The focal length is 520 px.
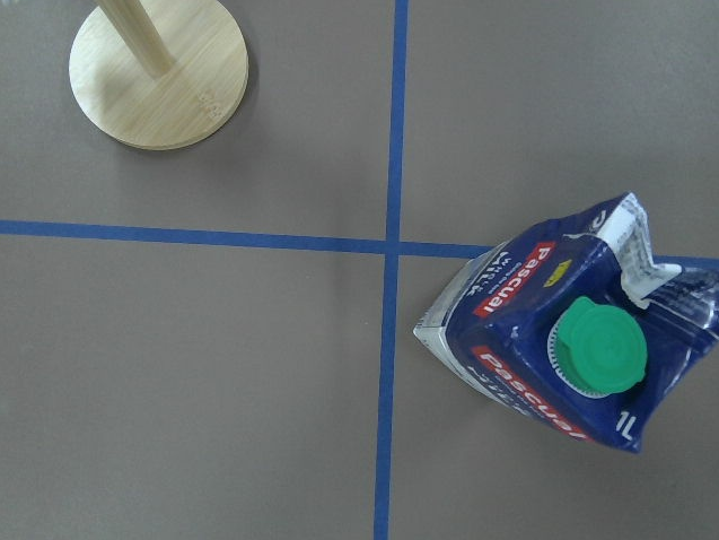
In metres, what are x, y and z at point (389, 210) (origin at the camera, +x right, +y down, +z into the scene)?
(0.022, -0.043, 0.383)

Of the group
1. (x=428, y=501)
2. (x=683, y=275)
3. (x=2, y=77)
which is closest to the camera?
(x=683, y=275)

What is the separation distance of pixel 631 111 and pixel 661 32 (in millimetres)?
71

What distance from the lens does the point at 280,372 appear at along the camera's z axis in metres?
0.366

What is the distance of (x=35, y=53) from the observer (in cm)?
38.7

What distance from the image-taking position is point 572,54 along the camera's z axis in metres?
0.403

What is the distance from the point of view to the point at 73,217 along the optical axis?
37.3cm

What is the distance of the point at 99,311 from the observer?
1.200 feet

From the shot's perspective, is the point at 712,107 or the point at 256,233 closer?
the point at 256,233

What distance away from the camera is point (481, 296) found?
0.243 m

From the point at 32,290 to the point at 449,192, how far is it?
0.304 m

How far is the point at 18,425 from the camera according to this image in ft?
1.163

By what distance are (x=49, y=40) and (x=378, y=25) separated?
245 millimetres

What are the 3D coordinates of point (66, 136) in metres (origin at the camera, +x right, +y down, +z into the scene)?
(-0.212, -0.097, 0.380)

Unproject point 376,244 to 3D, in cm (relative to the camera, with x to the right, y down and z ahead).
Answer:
(1.2, -1.8, 37.9)

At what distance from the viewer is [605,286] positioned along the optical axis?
0.190 meters

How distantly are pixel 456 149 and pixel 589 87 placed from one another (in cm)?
11.5

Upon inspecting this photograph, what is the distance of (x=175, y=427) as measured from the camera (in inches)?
14.11

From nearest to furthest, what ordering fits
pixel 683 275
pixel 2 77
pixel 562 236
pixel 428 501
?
pixel 683 275, pixel 562 236, pixel 428 501, pixel 2 77

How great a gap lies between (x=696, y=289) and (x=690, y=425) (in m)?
0.244

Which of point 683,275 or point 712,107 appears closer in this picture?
point 683,275

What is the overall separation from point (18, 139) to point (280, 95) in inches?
7.52

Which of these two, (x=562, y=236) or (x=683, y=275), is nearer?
(x=683, y=275)
